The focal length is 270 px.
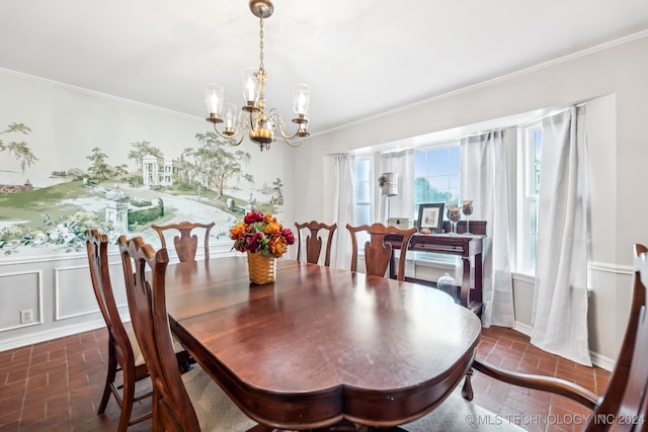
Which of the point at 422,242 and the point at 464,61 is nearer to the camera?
the point at 464,61

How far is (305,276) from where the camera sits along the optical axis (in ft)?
6.27

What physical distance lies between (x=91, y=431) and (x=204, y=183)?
274 centimetres

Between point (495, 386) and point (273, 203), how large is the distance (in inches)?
142

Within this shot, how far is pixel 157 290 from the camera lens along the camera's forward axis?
0.73 meters

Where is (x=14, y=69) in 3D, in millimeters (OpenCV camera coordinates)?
(-2827, -1342, 2461)

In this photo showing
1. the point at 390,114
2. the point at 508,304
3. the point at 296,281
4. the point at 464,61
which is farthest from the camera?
the point at 390,114

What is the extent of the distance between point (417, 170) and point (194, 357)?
11.5 ft

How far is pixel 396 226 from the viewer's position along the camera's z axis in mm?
3471

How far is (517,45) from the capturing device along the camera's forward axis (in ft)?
6.80

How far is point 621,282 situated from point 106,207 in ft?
15.8

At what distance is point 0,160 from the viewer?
2.46m

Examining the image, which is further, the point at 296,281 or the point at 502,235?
the point at 502,235

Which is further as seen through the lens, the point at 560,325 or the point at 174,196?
the point at 174,196

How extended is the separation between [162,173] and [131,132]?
0.55m

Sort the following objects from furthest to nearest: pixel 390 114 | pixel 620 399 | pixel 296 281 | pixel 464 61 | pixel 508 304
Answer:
pixel 390 114 → pixel 508 304 → pixel 464 61 → pixel 296 281 → pixel 620 399

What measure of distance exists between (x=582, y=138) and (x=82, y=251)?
489 cm

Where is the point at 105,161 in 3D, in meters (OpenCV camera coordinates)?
(-2.42, -0.61, 2.99)

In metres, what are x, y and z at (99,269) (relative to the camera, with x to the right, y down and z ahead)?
(-1.13, 0.27, 1.36)

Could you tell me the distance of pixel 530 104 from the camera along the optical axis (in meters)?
2.42

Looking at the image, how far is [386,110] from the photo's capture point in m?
3.41

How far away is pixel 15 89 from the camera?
8.27ft

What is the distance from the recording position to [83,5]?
1.69 metres
